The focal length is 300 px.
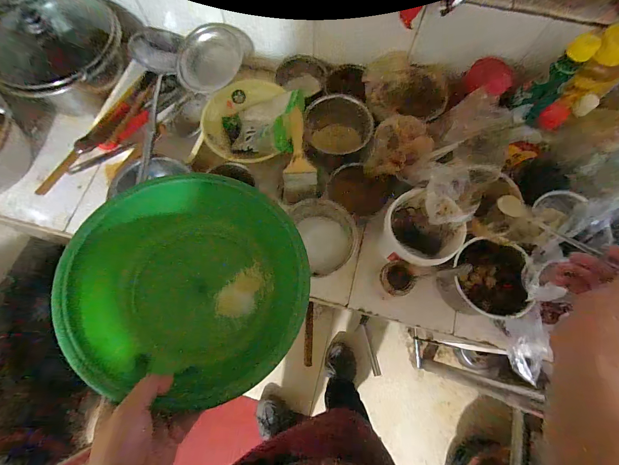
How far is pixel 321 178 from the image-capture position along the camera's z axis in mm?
598

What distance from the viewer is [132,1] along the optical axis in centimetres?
67.5

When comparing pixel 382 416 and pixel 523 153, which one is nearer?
pixel 523 153

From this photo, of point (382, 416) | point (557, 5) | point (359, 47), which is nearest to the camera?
point (557, 5)

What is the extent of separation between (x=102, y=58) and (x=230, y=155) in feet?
1.294

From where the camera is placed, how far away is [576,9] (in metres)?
0.460

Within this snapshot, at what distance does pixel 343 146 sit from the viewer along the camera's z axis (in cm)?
58.7

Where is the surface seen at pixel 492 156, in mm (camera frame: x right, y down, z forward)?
(319, -133, 526)

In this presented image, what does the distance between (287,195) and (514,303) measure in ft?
1.441

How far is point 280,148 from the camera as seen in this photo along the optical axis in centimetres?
57.9

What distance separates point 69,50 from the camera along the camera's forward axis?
0.666 meters

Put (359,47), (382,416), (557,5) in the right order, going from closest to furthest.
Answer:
(557,5) < (359,47) < (382,416)

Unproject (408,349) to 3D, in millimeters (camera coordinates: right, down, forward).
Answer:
(384, 453, 1165)

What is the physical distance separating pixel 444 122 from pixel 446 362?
94.2 centimetres

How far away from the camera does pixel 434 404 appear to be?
3.615ft

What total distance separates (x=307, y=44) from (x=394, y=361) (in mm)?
1086

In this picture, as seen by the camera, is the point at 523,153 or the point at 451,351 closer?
the point at 523,153

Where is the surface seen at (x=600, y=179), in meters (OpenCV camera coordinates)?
(0.493, -0.089, 0.510)

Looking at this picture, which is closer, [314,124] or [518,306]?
[518,306]

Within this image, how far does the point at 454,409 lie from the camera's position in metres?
1.080

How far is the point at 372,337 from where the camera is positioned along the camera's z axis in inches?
46.54

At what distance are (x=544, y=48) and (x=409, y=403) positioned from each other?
1.112 m

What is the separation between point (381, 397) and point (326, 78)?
3.520ft
